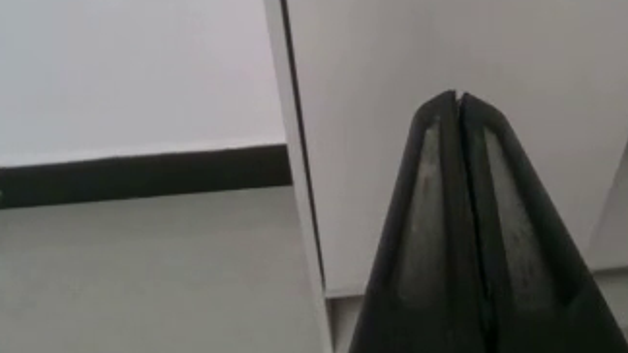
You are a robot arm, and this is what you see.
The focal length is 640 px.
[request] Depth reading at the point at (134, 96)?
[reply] 569 millimetres
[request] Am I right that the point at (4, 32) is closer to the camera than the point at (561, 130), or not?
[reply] no
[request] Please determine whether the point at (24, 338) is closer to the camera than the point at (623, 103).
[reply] no
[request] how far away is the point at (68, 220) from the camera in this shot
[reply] 637 millimetres
